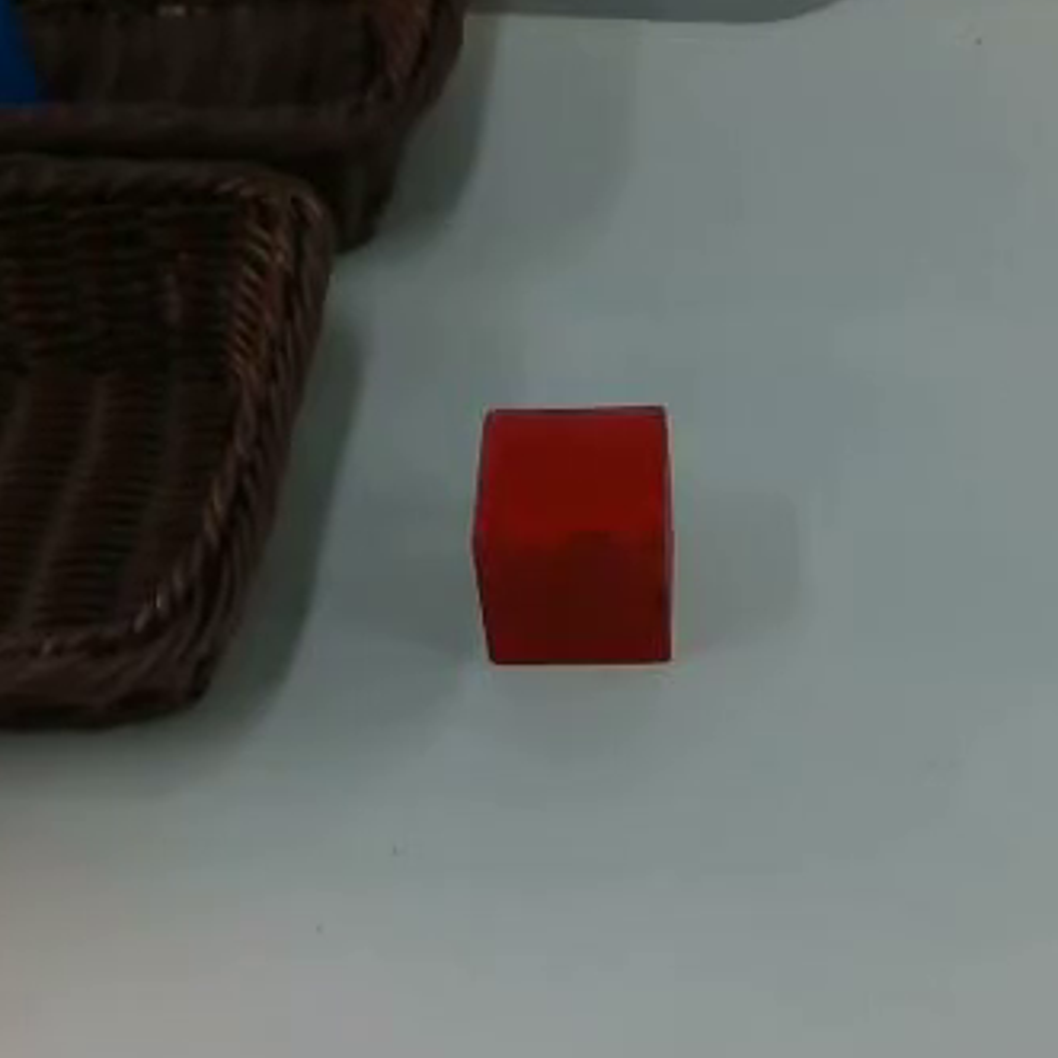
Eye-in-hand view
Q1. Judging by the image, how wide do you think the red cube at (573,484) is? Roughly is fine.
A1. 2 in

